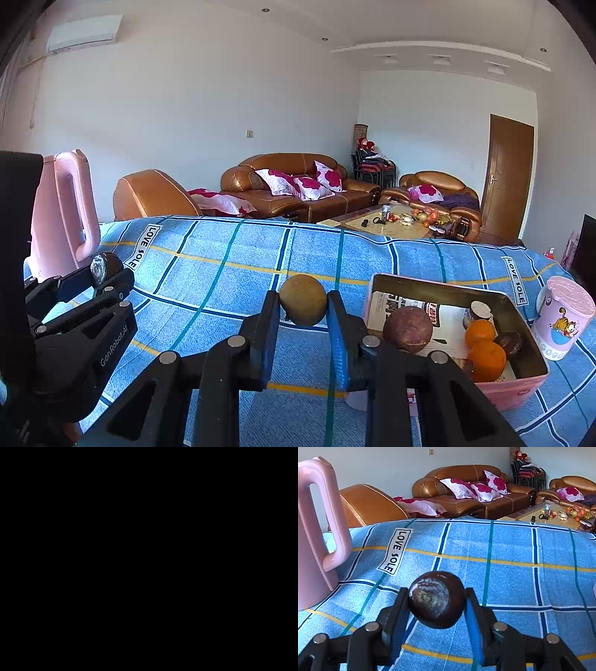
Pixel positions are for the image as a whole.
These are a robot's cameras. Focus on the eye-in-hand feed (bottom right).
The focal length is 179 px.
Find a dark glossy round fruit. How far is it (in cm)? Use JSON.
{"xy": [436, 603], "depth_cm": 10.1}
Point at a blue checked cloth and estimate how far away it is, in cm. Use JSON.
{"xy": [514, 581], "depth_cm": 24.2}
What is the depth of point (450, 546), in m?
0.297
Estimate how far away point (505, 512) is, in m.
2.309
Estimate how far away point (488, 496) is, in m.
2.290
